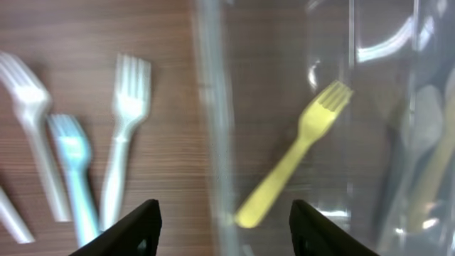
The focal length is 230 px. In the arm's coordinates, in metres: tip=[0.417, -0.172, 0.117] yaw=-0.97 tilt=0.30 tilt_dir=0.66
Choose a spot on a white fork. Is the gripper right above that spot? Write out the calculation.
White fork: at (131, 93)
Spot straight below the gripper: (229, 142)
Gap right in the image ≈ -0.090 m
Gap up in the image ≈ 0.046 m
Image right, in the arm's axes = (cos(yaw), sin(yaw)) = (cos(-0.97), sin(-0.97)) = (0.565, -0.825)
Image up, in the arm's axes = (-sin(yaw), cos(yaw)) = (0.825, 0.565)
Move = gap right × image right + gap up × image up = -0.090 × (0.565, -0.825) + 0.046 × (0.825, 0.565) = (-0.013, 0.100) m
New position = tip + move = (0.417, -0.172) + (-0.013, 0.100) = (0.404, -0.072) m
Distance to move = √((-0.013)² + 0.100²) = 0.101 m
Lined up (within 0.02 m)? 0.101 ≥ 0.02, so no
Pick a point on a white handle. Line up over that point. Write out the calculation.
White handle: at (51, 181)
Spot straight below the gripper: (229, 142)
Gap right in the image ≈ -0.178 m
Gap up in the image ≈ -0.042 m
Image right, in the arm's axes = (cos(yaw), sin(yaw)) = (cos(-0.97), sin(-0.97)) = (0.565, -0.825)
Image up, in the arm's axes = (-sin(yaw), cos(yaw)) = (0.825, 0.565)
Move = gap right × image right + gap up × image up = -0.178 × (0.565, -0.825) + (-0.042) × (0.825, 0.565) = (-0.135, 0.123) m
New position = tip + move = (0.417, -0.172) + (-0.135, 0.123) = (0.282, -0.049) m
Distance to move = √((-0.135)² + 0.123²) = 0.183 m
Already lined up (within 0.02 m)? 0.183 ≥ 0.02, so no
